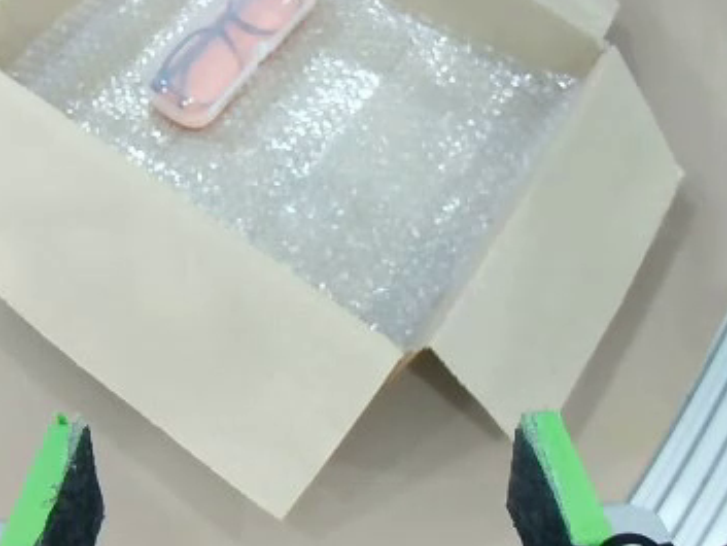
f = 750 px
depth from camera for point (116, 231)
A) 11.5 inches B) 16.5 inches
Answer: B) 16.5 inches
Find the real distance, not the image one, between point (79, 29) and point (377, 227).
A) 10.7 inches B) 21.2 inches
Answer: A) 10.7 inches
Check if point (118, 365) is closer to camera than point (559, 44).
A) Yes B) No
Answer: A) Yes
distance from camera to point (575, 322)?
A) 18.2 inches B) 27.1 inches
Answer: A) 18.2 inches
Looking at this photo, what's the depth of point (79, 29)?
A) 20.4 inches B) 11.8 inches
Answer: A) 20.4 inches
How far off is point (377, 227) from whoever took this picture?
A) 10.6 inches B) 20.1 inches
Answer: B) 20.1 inches
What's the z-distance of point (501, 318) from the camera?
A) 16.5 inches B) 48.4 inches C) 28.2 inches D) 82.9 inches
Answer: A) 16.5 inches
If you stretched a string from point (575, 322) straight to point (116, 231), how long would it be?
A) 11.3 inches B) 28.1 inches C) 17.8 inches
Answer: A) 11.3 inches
